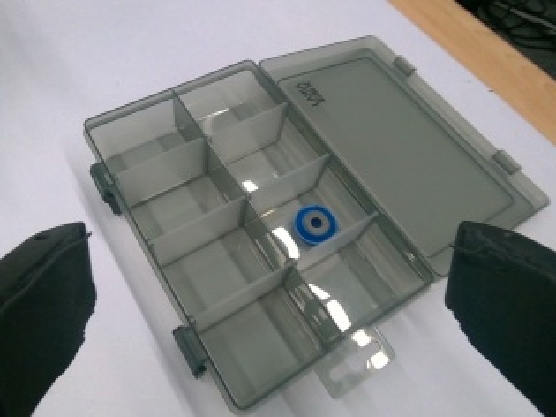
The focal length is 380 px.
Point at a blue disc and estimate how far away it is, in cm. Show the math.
Pixel: (316, 225)
Opposite edges: (296, 233), (333, 214)
Span in pixels = √((333 - 296)² + (233 - 214)²) = 42 px
Real span ≈ 3.0 cm
Distance from the camera = focal length · real span / span in pixels = 380 · 3.0 / 42 = 27.1 cm
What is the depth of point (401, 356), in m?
0.229
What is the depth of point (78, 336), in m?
0.084
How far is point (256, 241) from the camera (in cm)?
24.9
